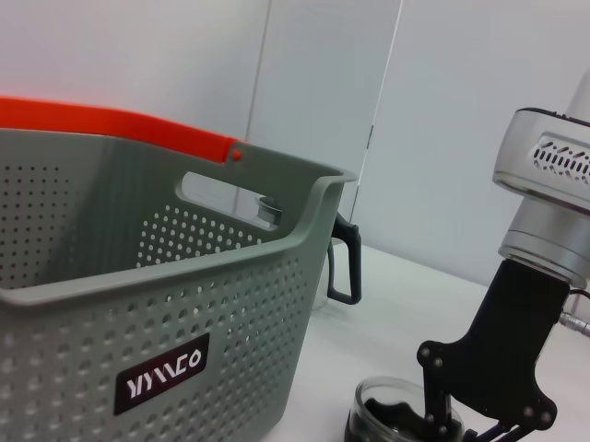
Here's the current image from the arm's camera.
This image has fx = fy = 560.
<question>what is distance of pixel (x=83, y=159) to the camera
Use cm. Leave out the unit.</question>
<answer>48.3</answer>
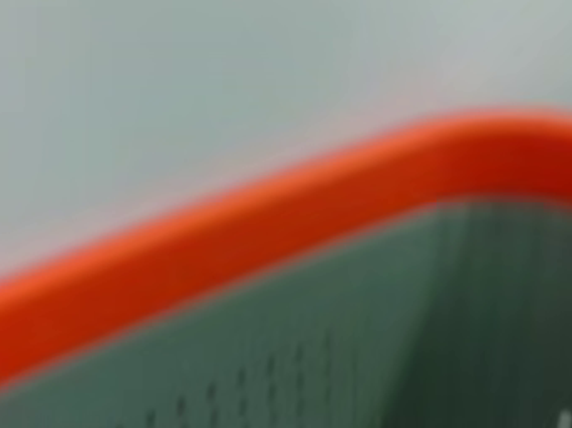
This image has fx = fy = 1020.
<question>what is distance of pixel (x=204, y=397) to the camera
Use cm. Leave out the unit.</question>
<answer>28.4</answer>
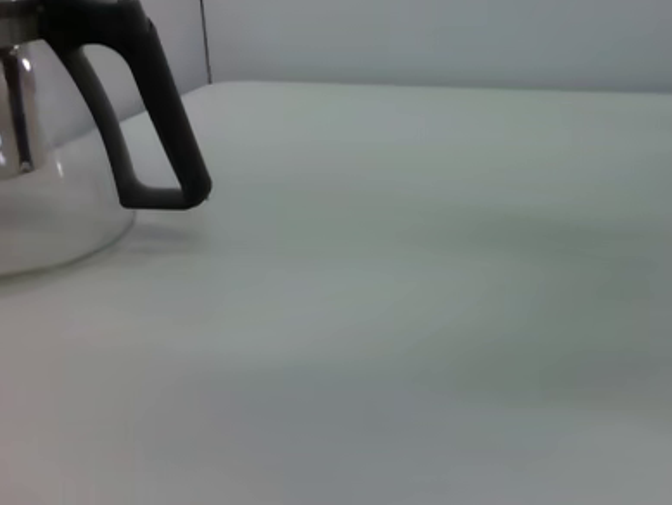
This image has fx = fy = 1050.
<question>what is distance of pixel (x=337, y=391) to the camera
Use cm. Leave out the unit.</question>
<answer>34.6</answer>
